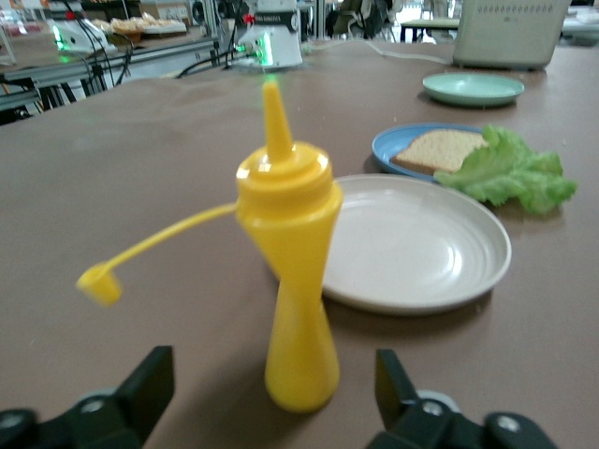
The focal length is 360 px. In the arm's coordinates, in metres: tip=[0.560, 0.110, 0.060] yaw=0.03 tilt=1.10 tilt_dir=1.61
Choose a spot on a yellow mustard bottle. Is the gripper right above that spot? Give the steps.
Yellow mustard bottle: pixel (290, 281)
Where the gripper would land: (286, 431)
Error right in the picture ≈ 0.007 m
Error up in the picture ≈ 0.014 m
Picture right, in the arm's axes = (cos(yaw), sin(yaw)) = (cos(0.03), sin(0.03)) = (1.000, 0.030)
Picture up, in the arm's axes = (-sin(yaw), cos(yaw)) = (-0.030, 1.000)
Move = error right × picture right + error up × picture up = 0.007 × (1.000, 0.030) + 0.014 × (-0.030, 1.000) = (0.007, 0.014) m
Target = tip + move = (0.560, 0.110) + (0.007, 0.014) = (0.567, 0.124) m
Distance to move = √(0.007² + 0.014²) = 0.016 m
Lined up (within 0.02 m)? 0.016 < 0.02, so yes
